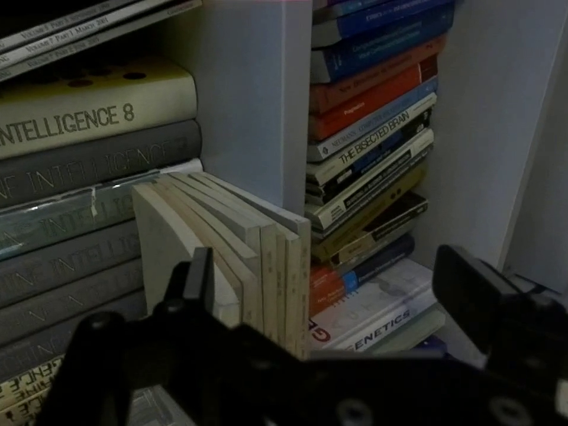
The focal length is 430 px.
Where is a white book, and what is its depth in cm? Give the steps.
Position in the image: (394, 296)
Opposite edges: (357, 288), (387, 335)
Apparent size = √((387 − 357)² + (335 − 288)²) = 56 px
Real size ≈ 8.1 cm
Depth = focal length × real size / apparent size = 430 × 8.1 / 56 = 62.2 cm
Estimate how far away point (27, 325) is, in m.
0.391
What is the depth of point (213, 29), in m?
0.345
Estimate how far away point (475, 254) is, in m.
0.641
